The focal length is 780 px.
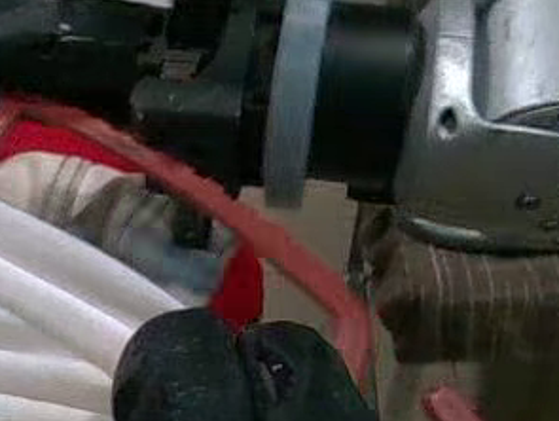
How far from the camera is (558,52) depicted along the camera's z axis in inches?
7.32

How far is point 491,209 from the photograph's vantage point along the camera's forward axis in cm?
20.5

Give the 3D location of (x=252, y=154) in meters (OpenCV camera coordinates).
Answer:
(-0.008, -0.014, 0.201)

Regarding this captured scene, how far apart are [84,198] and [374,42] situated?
110 millimetres

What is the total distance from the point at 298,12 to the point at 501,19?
4.8 cm

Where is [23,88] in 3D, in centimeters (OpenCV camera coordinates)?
(-7.1, -3.4, 20.9)

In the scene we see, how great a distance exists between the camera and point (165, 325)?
0.085 metres

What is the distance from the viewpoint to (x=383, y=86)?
0.196 m

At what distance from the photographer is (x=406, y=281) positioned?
31.13 inches

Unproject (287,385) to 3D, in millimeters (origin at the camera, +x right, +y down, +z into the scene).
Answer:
(1, 18, 76)

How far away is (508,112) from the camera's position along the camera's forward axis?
0.608 ft

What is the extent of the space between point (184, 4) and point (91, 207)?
0.082 meters

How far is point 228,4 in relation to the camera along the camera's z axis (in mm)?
199

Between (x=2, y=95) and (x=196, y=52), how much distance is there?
2.32 inches

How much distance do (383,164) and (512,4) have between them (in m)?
0.047

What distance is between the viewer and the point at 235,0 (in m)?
0.199

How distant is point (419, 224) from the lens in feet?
0.706
